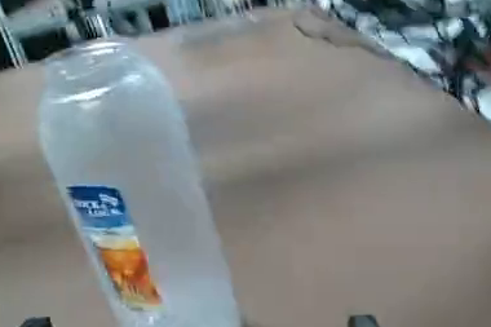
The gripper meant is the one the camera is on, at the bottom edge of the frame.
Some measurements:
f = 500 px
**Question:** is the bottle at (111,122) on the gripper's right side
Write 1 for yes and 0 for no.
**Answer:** 0

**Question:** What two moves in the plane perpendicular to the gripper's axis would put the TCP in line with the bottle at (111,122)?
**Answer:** 5.9 cm to the left, then 5.2 cm up

